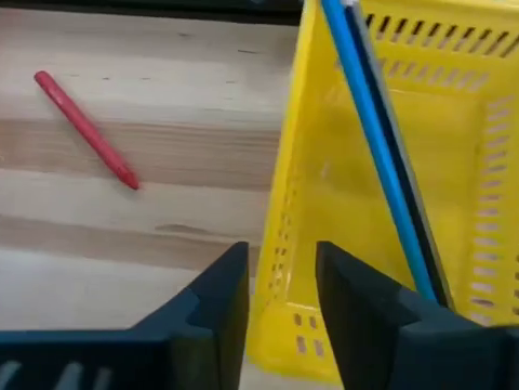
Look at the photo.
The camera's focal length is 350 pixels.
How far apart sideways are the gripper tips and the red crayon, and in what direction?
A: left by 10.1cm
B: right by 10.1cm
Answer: A
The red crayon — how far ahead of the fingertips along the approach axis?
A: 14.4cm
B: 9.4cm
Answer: B
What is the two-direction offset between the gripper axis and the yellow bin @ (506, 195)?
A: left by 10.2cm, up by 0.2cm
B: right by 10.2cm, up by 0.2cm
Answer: B
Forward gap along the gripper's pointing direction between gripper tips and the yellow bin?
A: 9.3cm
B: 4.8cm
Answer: B
